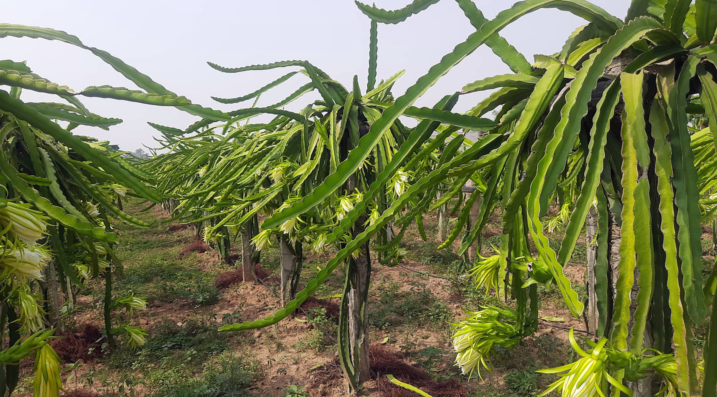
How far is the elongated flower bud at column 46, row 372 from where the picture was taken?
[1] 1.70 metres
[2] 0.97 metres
1
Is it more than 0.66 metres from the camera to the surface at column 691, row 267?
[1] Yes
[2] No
1
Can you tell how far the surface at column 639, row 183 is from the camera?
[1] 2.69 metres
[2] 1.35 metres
2
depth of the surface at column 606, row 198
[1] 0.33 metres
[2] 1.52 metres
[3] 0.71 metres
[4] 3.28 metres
2
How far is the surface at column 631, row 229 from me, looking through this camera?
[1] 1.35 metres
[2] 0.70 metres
1
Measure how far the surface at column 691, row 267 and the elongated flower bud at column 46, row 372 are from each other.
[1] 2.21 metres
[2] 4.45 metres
1
